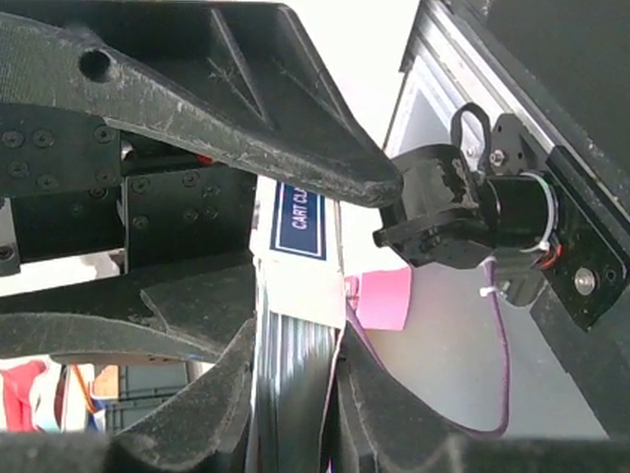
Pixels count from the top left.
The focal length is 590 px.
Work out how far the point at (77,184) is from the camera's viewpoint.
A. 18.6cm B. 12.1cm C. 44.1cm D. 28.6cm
A.
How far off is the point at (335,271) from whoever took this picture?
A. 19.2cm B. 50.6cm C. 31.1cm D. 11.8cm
D.
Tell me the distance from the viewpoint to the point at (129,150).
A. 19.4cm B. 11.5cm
A.
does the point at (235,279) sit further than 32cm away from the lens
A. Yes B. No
B.
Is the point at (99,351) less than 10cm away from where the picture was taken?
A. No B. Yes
A.
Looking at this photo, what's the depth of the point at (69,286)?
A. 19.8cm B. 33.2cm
A.
